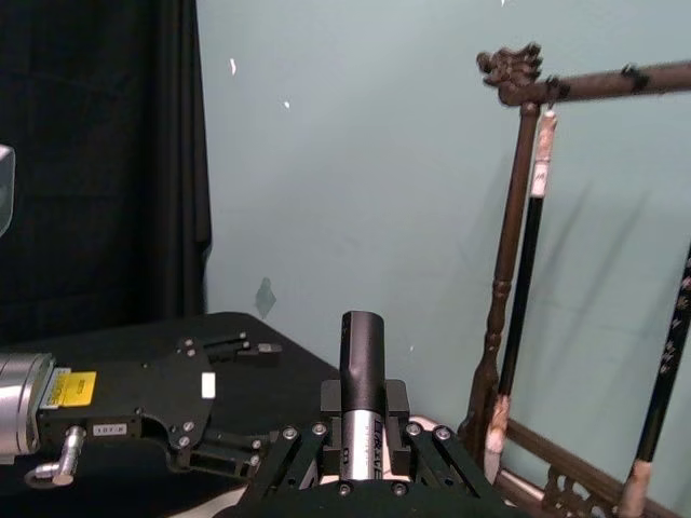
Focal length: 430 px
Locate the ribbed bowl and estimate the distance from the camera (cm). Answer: I don't see a ribbed bowl.
Which is the far one, pixel (648,44) or the marker? Answer: Pixel (648,44) is farther.
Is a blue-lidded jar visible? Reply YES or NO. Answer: NO
